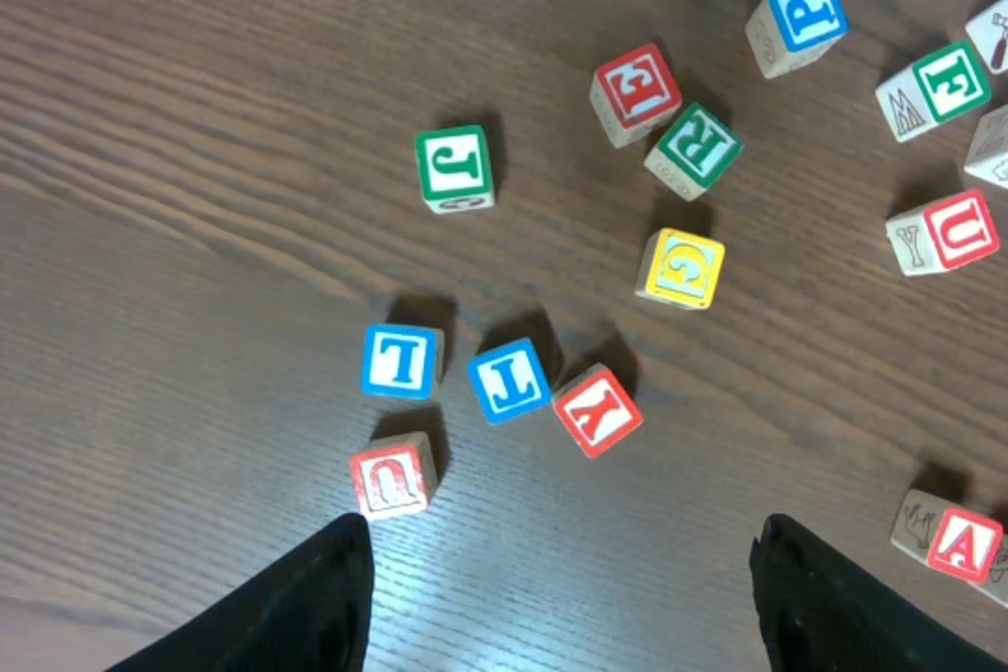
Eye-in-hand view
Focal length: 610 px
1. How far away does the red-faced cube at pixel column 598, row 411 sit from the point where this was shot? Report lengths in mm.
268
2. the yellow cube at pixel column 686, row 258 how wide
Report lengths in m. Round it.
0.03
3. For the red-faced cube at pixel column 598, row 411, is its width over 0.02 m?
yes
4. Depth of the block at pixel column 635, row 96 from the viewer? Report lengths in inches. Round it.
10
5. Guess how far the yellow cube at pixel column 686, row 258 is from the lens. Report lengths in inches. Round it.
11
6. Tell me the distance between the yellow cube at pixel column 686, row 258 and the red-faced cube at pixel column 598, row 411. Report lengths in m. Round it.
0.08
